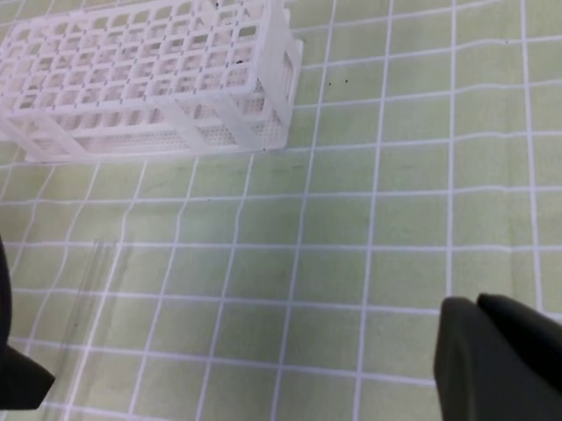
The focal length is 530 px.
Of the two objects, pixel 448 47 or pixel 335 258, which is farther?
pixel 448 47

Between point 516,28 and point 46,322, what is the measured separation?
0.393 meters

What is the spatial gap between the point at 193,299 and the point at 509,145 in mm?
226

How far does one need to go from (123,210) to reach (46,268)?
7.4cm

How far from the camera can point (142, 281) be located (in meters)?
0.380

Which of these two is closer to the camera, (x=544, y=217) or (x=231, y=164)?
(x=544, y=217)

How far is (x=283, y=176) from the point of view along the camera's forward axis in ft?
1.252

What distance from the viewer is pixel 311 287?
1.101 ft

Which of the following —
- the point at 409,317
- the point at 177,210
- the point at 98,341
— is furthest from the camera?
the point at 177,210

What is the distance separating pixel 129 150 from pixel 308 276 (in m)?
0.190

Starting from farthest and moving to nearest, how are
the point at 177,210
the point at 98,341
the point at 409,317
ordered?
the point at 177,210
the point at 98,341
the point at 409,317

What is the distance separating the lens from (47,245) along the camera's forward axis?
1.400ft

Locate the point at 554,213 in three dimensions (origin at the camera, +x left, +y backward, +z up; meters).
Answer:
(-0.161, -0.306, 0.007)

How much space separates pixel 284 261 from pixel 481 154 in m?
0.142

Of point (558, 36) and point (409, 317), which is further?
point (558, 36)

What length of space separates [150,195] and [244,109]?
108mm

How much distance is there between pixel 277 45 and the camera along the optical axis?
0.375m

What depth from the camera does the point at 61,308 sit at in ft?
1.290

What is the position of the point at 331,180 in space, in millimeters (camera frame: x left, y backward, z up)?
(-41, -366, 31)

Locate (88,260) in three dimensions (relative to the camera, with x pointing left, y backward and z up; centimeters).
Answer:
(13.9, -40.6, -2.6)

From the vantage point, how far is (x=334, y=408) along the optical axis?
29.8 centimetres

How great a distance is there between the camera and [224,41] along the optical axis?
37.0 cm

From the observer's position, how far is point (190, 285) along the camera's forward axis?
36.6cm
